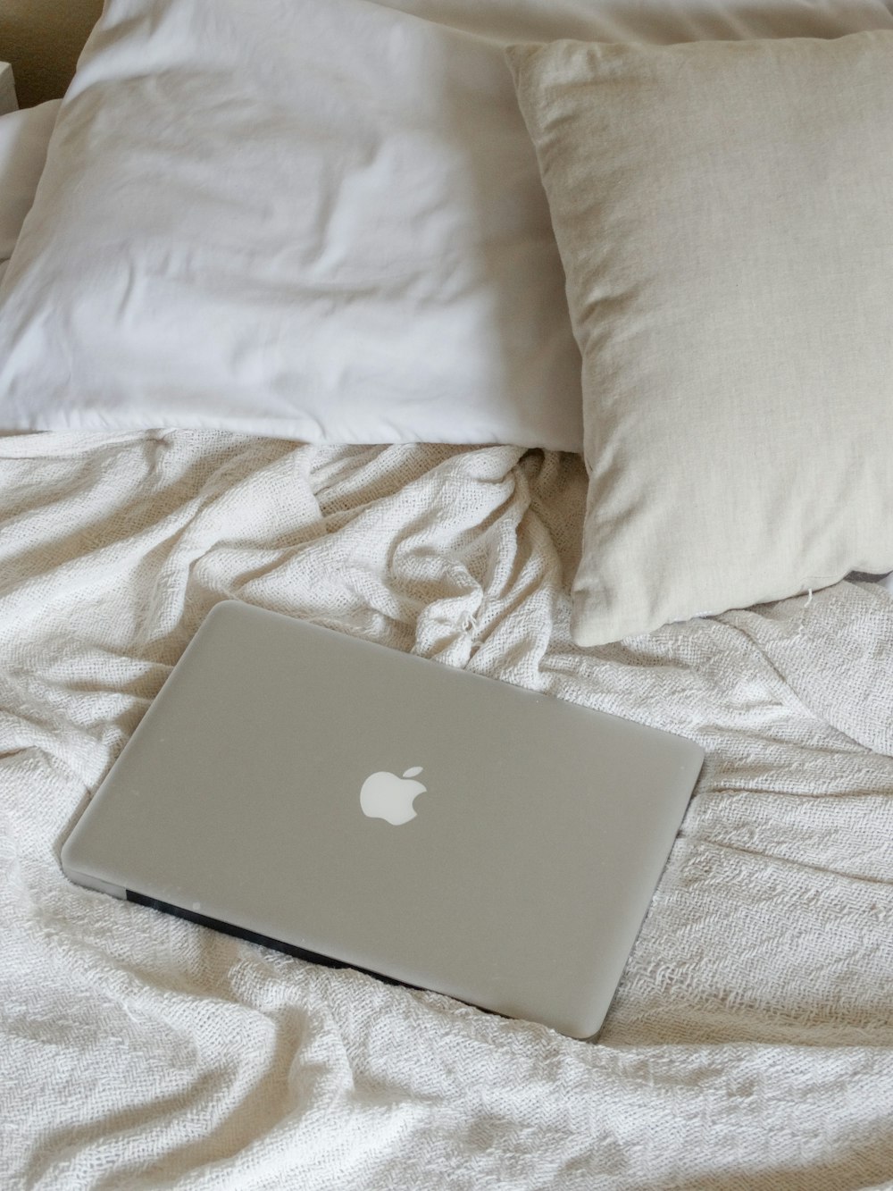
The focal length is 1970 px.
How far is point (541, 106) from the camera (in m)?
1.254
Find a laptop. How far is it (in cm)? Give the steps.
Location: (391, 815)
Endpoints: (120, 758), (657, 876)
Apparent size = sqrt((657 - 120)**2 + (876 - 758)**2) = 550 px
Physical size ~ 31.5 cm
Distance = focal length * physical size / apparent size = 1970 * 31.5 / 550 = 112.8 cm
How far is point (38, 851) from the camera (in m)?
1.124
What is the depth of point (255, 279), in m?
1.304
